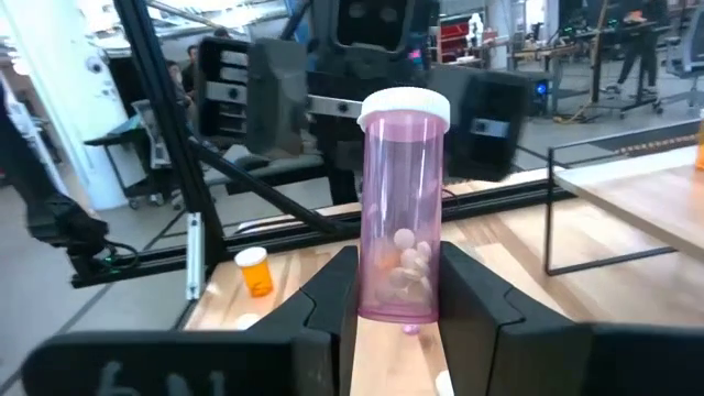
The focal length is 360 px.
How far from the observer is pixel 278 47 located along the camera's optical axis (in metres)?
0.18

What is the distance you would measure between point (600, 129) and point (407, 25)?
4.18 meters

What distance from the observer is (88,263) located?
0.66 m

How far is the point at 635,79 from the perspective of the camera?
401.8 centimetres

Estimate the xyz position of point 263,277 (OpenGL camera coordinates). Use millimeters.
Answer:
(-143, -121, -545)

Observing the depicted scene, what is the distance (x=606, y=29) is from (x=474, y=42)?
145.6 centimetres

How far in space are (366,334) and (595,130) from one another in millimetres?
4018

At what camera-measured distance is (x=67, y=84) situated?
3429mm

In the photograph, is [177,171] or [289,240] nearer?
[177,171]

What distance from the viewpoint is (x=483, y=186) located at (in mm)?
790

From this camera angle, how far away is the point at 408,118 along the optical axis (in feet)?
0.33

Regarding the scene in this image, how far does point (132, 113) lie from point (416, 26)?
4.51 meters

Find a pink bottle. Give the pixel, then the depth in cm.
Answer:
(402, 215), 9.5 cm

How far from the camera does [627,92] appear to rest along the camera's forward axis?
4100mm

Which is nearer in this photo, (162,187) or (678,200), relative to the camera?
(678,200)

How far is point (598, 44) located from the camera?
4024 millimetres

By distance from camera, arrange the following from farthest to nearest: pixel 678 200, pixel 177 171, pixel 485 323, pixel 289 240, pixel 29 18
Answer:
pixel 29 18
pixel 289 240
pixel 177 171
pixel 678 200
pixel 485 323

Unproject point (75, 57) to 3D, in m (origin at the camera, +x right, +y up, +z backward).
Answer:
(-2.778, 1.393, -3.465)
